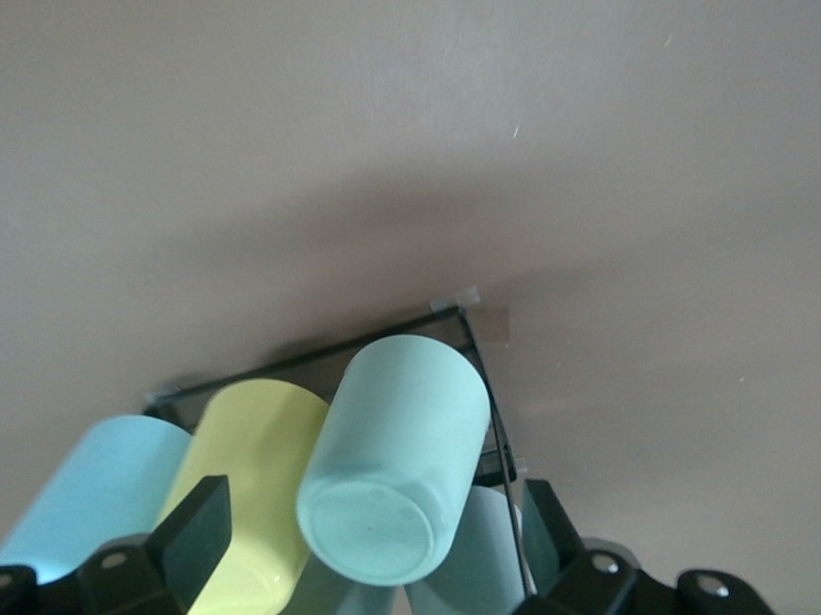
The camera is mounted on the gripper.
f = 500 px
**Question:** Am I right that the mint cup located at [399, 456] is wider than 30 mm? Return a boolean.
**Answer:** True

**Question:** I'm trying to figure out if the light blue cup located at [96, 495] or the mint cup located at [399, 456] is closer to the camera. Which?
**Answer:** The mint cup

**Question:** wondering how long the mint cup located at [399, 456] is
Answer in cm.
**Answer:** 10.1 cm

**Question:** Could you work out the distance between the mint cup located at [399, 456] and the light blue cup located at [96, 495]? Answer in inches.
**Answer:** 5.6 in

